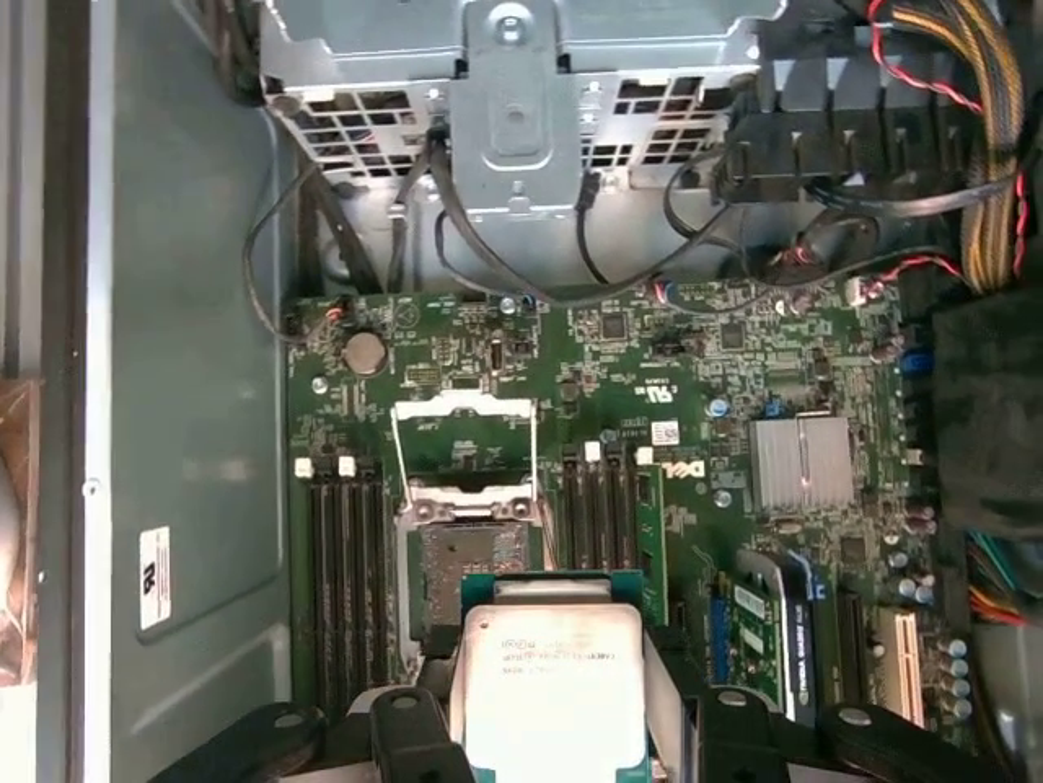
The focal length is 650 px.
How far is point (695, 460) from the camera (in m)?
0.314
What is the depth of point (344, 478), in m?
0.310
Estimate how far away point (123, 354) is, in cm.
19.6
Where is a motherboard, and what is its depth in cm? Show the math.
Pixel: (714, 449)
Edges: (290, 514), (931, 514)
Size in pixels = 931 - 290 = 641 px
Real size ~ 30.7 cm
Depth = focal length * real size / size in pixels = 650 * 30.7 / 641 = 31.1 cm
